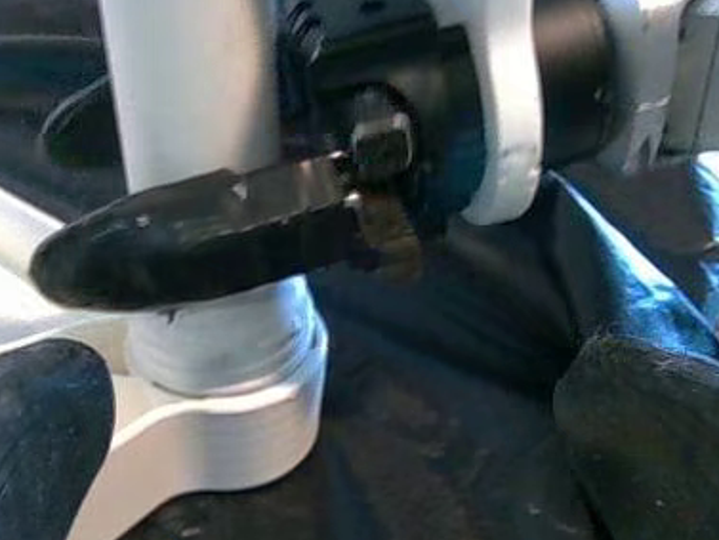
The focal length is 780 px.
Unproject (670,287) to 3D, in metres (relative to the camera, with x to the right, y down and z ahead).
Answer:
(0.113, 0.007, 0.298)

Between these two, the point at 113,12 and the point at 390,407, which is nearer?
the point at 113,12

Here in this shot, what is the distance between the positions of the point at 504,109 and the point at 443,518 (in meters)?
0.112

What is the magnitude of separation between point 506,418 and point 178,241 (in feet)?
0.437

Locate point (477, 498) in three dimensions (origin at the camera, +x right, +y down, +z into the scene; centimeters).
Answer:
(3.3, 6.4, 21.9)

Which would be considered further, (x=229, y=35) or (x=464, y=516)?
(x=464, y=516)

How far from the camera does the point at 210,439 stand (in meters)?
0.203

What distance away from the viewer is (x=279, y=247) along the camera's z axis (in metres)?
0.160

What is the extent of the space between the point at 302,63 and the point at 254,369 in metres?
0.078

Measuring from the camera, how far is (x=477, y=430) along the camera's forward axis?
0.242m

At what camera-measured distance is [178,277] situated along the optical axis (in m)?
0.158

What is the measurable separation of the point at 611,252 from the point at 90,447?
24.5cm

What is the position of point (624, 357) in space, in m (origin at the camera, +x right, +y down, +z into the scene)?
(0.030, 0.010, 0.091)

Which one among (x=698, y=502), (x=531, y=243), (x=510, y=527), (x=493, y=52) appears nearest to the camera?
(x=698, y=502)

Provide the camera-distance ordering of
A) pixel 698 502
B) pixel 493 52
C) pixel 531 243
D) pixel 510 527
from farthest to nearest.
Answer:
pixel 531 243, pixel 510 527, pixel 493 52, pixel 698 502

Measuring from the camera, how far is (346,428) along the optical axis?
0.241 metres

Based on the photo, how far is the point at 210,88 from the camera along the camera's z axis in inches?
6.59

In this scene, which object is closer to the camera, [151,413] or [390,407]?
[151,413]

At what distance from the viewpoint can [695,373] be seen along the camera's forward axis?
0.279ft

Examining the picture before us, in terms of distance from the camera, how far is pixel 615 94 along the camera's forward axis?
0.180 metres

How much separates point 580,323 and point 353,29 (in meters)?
0.163

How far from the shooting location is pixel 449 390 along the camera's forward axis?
25.7cm

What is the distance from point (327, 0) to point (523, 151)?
54 millimetres
